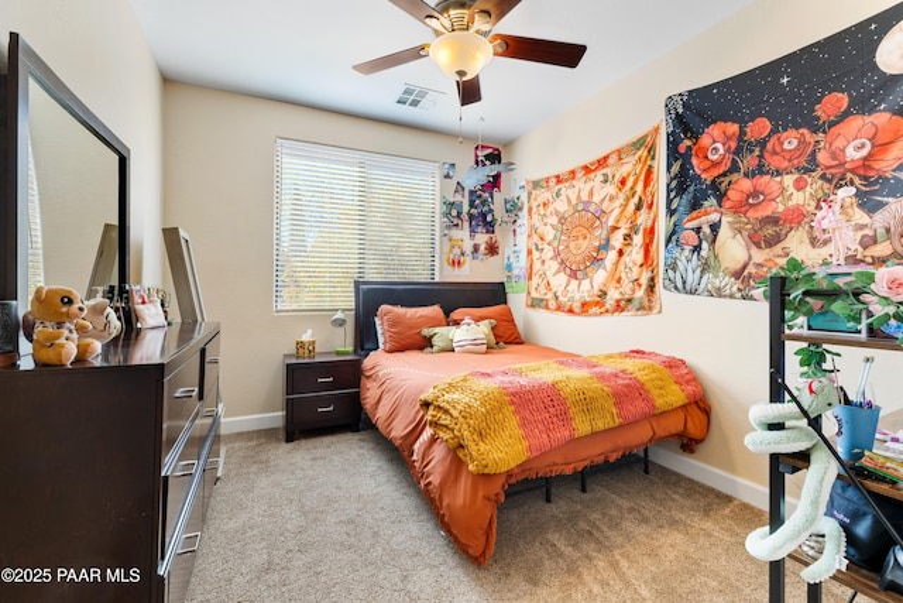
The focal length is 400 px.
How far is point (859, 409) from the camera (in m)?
0.88
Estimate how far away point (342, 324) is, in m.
3.32
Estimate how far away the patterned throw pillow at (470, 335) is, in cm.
310.9
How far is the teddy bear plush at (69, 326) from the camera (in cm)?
98.2
